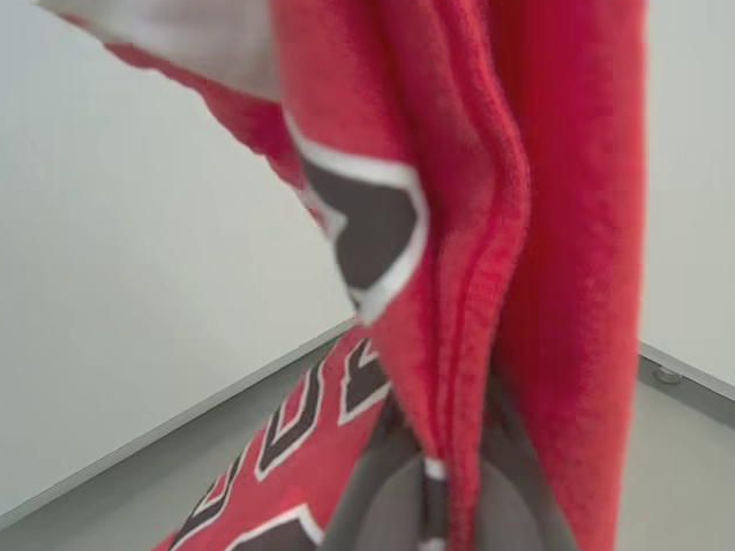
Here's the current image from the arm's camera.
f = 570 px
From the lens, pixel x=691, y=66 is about 608 millimetres away.
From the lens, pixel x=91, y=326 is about 553 millimetres away.
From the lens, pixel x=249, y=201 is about 625 millimetres away.
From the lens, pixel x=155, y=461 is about 665 millimetres away.
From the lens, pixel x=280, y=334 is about 700 millimetres away.
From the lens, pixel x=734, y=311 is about 655 millimetres away.
